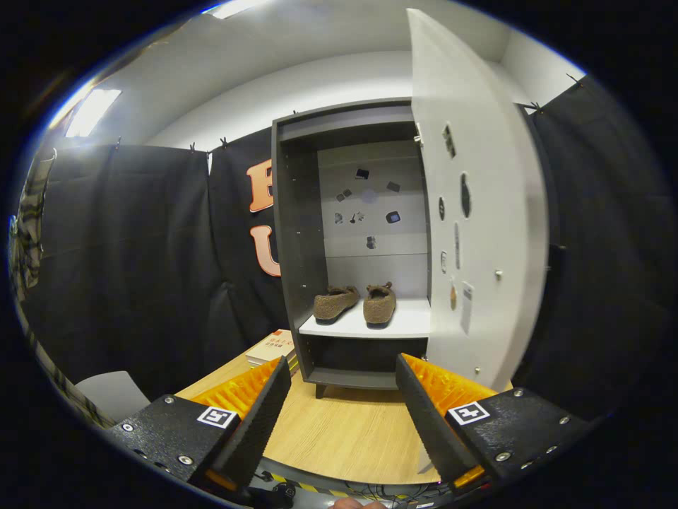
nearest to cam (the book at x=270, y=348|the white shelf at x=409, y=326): the white shelf
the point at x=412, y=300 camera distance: 71.0 centimetres
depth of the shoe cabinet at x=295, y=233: 60.4 centimetres
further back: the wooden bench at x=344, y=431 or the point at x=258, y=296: the point at x=258, y=296
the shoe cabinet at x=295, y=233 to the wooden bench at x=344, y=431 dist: 63.1 centimetres
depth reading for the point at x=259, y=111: 111.4 centimetres
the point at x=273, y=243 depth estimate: 104.2 centimetres
